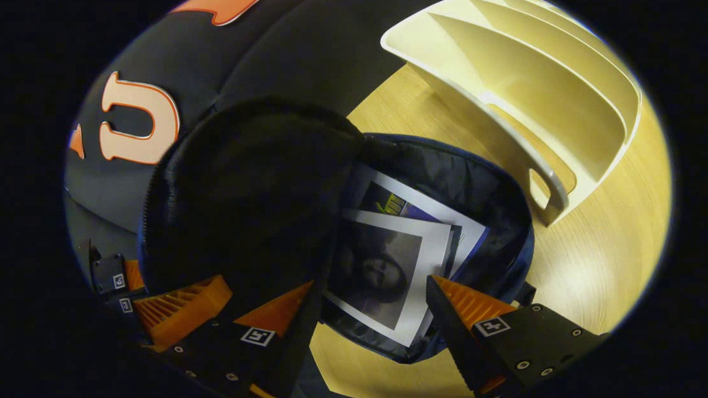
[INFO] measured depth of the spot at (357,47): 301 millimeters.
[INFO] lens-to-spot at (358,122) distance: 461 millimeters.
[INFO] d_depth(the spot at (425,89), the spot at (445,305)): 237 millimeters.
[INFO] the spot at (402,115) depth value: 365 millimeters.
